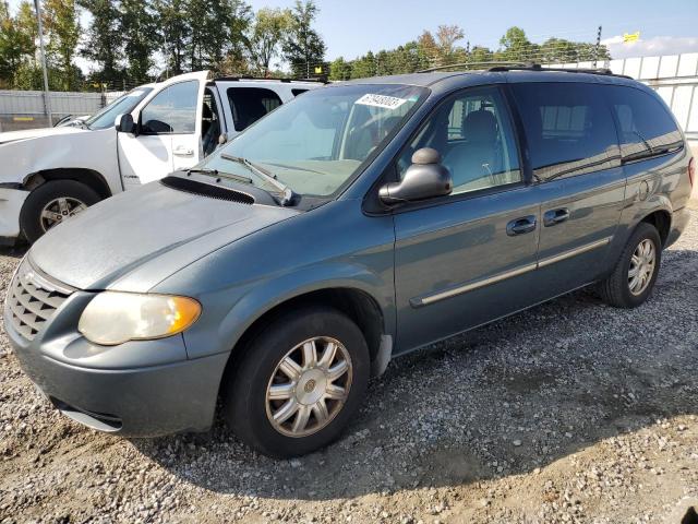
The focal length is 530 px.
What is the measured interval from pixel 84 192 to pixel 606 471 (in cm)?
568

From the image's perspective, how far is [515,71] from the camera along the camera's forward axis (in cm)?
357

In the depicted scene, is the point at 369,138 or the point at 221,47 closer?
the point at 369,138

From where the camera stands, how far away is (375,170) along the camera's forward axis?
8.82ft

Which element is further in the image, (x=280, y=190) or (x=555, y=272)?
(x=555, y=272)

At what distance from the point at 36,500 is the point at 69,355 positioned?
0.72 meters

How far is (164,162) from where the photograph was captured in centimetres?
600

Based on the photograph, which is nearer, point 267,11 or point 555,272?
point 555,272

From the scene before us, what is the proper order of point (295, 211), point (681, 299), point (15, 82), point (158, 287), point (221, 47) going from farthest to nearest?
point (221, 47)
point (15, 82)
point (681, 299)
point (295, 211)
point (158, 287)

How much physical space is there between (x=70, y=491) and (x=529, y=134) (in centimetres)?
313

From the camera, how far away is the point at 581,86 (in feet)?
12.7

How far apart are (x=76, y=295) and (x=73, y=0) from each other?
4973 centimetres

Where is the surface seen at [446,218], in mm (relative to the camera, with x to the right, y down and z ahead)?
(523, -231, 2857)

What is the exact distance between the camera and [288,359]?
2414 millimetres

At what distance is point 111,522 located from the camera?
7.19 ft

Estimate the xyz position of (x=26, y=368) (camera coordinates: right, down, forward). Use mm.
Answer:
(-1405, 464, 2326)

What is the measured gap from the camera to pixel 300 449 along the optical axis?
8.42 ft

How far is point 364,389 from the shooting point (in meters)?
2.73

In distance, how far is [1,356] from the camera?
355 cm

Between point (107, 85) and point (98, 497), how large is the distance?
165 feet

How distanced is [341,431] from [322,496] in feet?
1.30

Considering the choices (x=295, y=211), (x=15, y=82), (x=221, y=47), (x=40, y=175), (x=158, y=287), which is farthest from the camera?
(x=221, y=47)

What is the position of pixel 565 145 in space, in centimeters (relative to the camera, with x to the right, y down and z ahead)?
(146, -78, 359)
